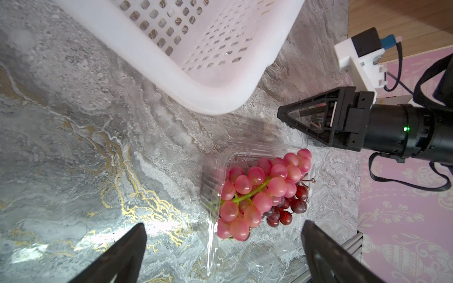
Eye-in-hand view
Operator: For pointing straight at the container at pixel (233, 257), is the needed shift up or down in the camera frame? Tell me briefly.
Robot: Down, in the camera frame.
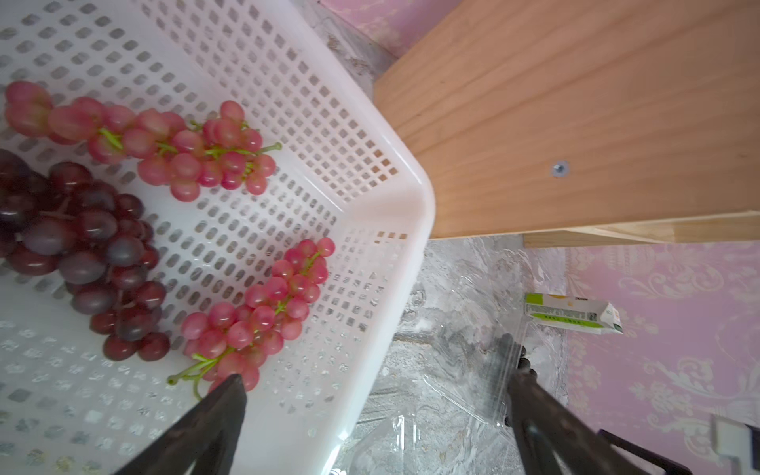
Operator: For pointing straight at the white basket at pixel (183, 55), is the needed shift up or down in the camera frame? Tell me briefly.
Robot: Up, in the camera frame.
